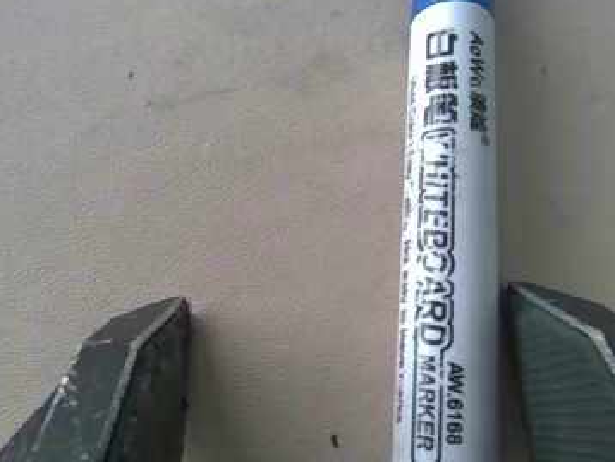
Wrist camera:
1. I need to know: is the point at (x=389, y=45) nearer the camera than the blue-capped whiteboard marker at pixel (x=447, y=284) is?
nope
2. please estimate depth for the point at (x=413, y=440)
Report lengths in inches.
3.4 inches
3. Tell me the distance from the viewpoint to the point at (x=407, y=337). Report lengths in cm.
9.4 centimeters
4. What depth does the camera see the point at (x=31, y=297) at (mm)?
109 millimeters
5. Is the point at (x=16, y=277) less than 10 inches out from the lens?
yep
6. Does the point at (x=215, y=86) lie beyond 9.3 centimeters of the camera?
yep
